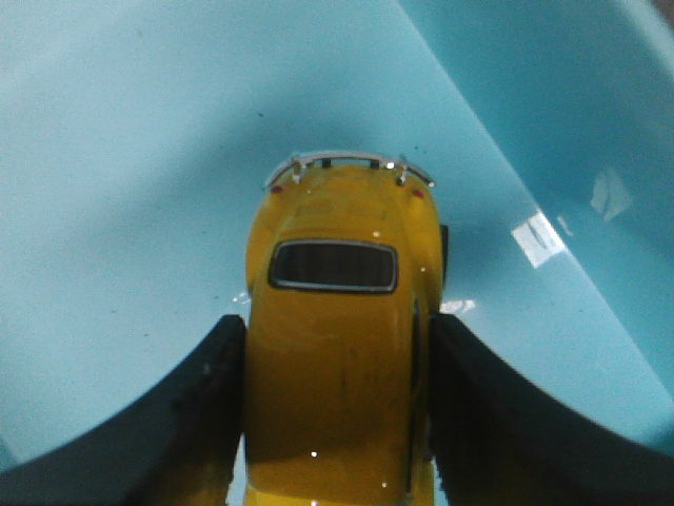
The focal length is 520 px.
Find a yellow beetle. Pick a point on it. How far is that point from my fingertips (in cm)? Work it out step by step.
Where the fingertips would meet: at (335, 379), depth ≈ 11.6 cm
Yellow beetle: at (344, 260), depth ≈ 10.0 cm
Ahead = object depth - fingertip depth = 10.0 - 11.6 = -1.6 cm
Right of the fingertips ≈ 0.2 cm
Down from the fingertips ≈ -2.7 cm
Straight-line distance = sqrt(ahead^2 + right^2 + down^2) = sqrt((-1.6)^2 + 0.2^2 + (-2.7)^2) = 3.1 cm
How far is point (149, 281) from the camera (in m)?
0.195
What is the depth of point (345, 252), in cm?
10.0
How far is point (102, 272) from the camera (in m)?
0.195
